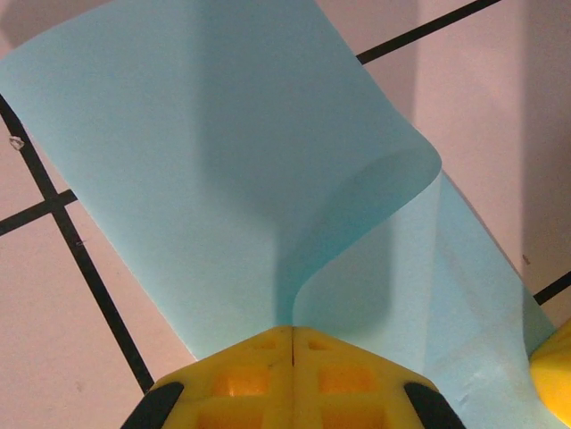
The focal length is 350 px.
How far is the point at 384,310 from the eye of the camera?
10.9 cm

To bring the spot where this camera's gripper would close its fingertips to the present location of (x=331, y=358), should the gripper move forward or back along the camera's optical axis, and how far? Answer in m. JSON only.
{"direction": "back", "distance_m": 0.020}

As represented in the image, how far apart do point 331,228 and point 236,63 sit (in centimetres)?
6.1

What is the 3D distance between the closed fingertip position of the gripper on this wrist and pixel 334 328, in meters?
0.019

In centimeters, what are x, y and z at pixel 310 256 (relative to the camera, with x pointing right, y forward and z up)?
(0.8, 10.9, -1.2)

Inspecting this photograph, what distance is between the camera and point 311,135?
0.115m

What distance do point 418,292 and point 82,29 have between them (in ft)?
0.439

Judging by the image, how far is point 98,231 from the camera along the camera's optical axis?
0.103 m

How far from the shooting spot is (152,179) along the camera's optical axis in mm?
107

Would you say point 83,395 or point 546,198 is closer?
point 83,395

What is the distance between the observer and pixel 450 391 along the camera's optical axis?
0.112 m

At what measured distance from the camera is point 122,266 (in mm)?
103

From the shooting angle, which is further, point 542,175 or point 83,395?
point 542,175

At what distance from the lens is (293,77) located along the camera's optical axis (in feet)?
0.381

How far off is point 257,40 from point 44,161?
7.6 centimetres

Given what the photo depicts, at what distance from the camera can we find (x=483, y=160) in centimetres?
12.2

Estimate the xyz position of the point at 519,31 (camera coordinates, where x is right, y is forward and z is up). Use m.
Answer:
(0.088, 0.130, 0.069)

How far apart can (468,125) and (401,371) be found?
0.303 ft

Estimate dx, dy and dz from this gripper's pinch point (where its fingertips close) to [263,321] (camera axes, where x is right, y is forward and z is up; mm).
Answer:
(-7, 12, 3)

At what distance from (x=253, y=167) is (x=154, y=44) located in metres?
0.050

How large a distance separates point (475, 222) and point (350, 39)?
2.96 inches

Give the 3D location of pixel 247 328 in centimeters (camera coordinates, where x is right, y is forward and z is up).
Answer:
(-1.1, 10.5, -3.3)

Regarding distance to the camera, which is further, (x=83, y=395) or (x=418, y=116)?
(x=418, y=116)

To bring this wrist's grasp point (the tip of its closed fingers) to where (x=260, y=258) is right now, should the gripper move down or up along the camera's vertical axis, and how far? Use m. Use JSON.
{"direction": "up", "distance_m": 0.021}

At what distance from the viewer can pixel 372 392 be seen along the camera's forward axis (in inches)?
2.50
